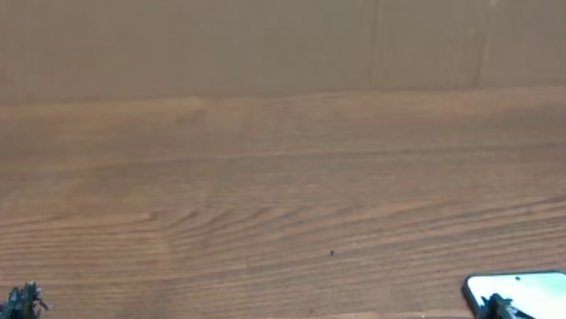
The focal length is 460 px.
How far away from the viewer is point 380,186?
1.416 feet

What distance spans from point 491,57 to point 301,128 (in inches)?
11.23

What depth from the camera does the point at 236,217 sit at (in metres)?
0.39

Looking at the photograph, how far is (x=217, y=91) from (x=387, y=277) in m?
0.37

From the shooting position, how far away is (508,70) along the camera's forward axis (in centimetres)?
62.8

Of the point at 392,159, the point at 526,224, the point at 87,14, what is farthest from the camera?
the point at 87,14

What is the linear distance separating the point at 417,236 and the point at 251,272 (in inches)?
5.38

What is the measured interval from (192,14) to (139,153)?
19.3cm

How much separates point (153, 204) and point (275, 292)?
0.15 meters

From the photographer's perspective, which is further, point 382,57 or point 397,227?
point 382,57

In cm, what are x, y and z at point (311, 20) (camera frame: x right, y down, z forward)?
(3.5, -17.3, 57.8)

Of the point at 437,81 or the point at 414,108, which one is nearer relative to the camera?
the point at 414,108

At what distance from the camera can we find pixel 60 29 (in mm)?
560

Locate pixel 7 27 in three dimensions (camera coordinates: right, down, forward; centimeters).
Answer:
(-34.1, -16.4, 55.4)

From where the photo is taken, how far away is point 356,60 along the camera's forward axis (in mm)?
606

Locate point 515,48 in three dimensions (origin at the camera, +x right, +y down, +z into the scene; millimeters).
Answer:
(304, -145, 614)

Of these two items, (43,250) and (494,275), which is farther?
(43,250)

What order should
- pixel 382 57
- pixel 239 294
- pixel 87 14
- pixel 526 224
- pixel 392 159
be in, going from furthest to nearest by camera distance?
1. pixel 382 57
2. pixel 87 14
3. pixel 392 159
4. pixel 526 224
5. pixel 239 294

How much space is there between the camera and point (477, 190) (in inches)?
16.78

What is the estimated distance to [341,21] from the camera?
22.89 inches

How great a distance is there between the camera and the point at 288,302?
1.025 ft

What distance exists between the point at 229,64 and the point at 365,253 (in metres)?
0.34

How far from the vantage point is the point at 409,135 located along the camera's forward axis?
1.693 ft
